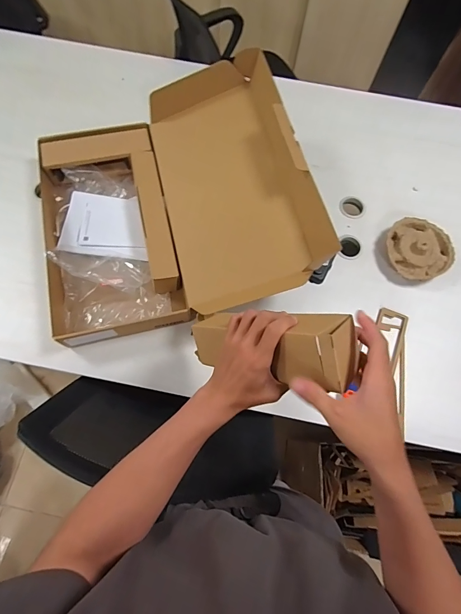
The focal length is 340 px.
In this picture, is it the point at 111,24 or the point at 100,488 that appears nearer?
the point at 100,488

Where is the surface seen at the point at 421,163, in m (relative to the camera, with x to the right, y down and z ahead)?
(0.541, -0.408, 0.965)

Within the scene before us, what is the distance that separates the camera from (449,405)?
85.0cm

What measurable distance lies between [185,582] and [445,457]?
84.4 centimetres

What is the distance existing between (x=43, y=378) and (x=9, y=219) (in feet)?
2.21

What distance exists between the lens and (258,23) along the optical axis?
1.41 meters

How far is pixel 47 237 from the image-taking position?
764 millimetres

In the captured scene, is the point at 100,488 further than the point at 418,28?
No

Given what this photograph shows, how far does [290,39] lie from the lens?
1.49 m

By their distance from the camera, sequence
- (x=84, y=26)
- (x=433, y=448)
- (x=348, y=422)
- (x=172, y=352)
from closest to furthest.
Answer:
1. (x=348, y=422)
2. (x=172, y=352)
3. (x=433, y=448)
4. (x=84, y=26)

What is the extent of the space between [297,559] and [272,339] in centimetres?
23.0

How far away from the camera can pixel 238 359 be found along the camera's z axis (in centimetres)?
42.5

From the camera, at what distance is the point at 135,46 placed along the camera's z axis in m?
1.76

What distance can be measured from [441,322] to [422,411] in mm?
233

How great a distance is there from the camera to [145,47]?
1782mm

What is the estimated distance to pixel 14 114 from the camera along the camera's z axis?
1052mm

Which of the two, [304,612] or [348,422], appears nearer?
[304,612]

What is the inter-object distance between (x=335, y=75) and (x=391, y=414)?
1.73 m

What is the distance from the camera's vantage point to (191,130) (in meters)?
0.83

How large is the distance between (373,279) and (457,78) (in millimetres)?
1389

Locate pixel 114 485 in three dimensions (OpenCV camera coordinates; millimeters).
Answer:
(-131, 203, 388)

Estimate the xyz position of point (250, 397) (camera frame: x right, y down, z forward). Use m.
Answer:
(0.026, 0.114, 0.429)

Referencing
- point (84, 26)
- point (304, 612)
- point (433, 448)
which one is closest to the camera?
point (304, 612)
